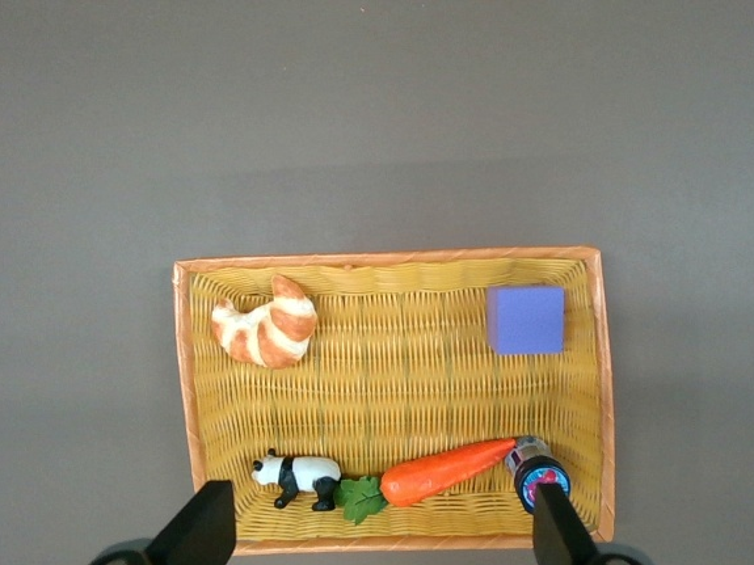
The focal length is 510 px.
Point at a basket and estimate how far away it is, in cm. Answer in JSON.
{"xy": [399, 380], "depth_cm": 52.9}
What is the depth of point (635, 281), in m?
0.527
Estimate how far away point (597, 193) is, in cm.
52.1
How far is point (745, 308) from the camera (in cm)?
52.8
